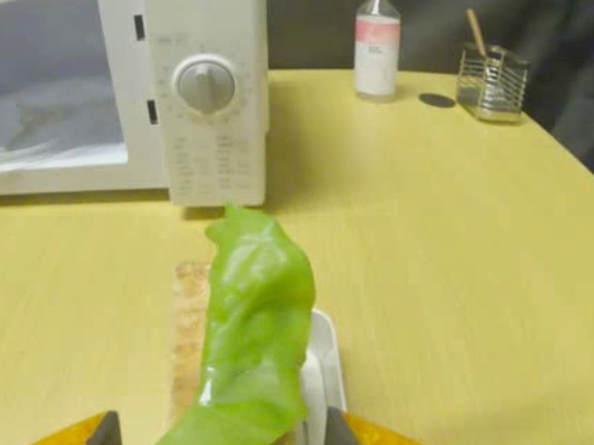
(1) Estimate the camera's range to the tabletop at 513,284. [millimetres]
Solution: About 326 mm from the camera.
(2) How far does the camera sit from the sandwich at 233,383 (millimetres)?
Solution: The camera is 125 mm from the sandwich at 233,383.
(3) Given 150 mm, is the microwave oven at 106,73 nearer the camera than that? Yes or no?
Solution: No.
